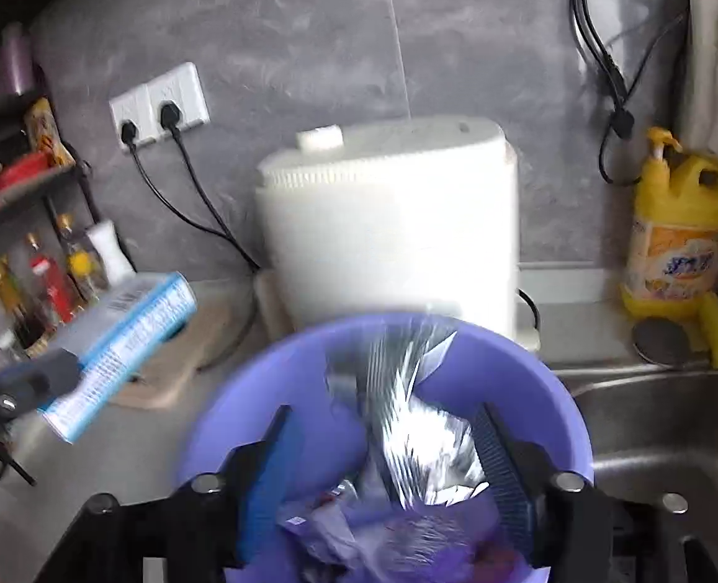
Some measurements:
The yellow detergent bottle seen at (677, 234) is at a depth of 32cm.
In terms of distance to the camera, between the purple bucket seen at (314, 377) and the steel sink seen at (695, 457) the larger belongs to the steel sink.
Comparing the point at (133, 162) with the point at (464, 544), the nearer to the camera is the point at (464, 544).
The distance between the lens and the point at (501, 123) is 39cm.
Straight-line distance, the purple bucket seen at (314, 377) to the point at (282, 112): 35cm.
